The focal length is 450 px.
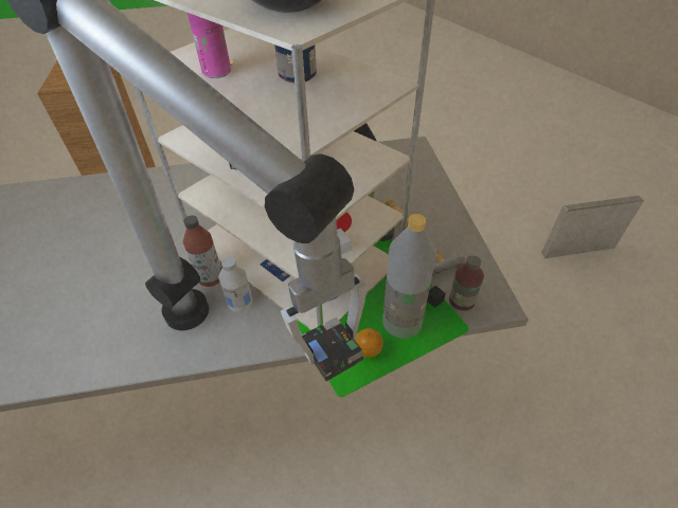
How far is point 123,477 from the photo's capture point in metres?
1.465

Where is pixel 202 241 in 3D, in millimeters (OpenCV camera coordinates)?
(-303, -27, 993)

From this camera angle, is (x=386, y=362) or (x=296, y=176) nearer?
(x=296, y=176)

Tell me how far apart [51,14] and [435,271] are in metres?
0.865

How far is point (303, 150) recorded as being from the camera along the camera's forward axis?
0.620 meters

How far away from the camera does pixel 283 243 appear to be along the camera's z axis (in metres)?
0.953

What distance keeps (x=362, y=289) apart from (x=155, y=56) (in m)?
0.406

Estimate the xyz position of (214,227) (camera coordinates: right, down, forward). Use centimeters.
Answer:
(-34.0, -7.4, 122.0)

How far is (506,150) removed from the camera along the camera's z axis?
269.1 cm

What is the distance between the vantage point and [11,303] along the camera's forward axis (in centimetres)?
106.6

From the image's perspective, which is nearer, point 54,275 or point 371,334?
point 371,334

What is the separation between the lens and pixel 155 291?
36.48 inches

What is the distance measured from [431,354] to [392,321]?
88.5 centimetres

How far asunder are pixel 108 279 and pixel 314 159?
812mm

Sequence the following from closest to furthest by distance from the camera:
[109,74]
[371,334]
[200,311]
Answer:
1. [109,74]
2. [371,334]
3. [200,311]

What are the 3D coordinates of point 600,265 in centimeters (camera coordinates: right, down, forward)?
(120.2, 5.1, 205.6)

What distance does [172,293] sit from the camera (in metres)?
0.910

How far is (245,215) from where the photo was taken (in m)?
1.018

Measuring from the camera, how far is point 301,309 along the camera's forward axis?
624 mm

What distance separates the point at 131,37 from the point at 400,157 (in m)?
0.534

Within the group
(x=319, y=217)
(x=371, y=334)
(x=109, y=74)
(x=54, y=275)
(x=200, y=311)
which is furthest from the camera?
(x=54, y=275)

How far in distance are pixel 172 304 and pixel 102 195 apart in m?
0.623

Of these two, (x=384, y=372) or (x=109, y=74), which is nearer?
(x=109, y=74)
